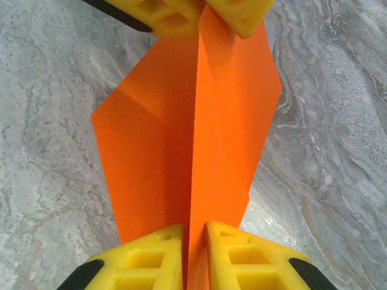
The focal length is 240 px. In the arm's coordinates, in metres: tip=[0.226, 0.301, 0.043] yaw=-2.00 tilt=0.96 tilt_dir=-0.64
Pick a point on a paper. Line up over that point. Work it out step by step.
Paper: at (158, 139)
Going straight down, the gripper lands at: (197, 234)
Offset right in the picture: about -0.015 m
Offset up in the picture: about 0.052 m
Picture right, in the arm's axes = (cos(yaw), sin(yaw)) = (cos(-2.00), sin(-2.00)) = (-0.416, -0.909)
Picture up, in the arm's axes = (-sin(yaw), cos(yaw)) = (0.909, -0.416)
Move = offset right * picture right + offset up * picture up = -0.015 * (-0.416, -0.909) + 0.052 * (0.909, -0.416) = (0.054, -0.008) m
Goal = tip + move = (0.226, 0.301) + (0.054, -0.008) = (0.280, 0.293) m
Distance to move = sqrt(0.054^2 + (-0.008)^2) = 0.055 m
Lined up before moving (within 0.02 m)? 0.055 >= 0.02, so no
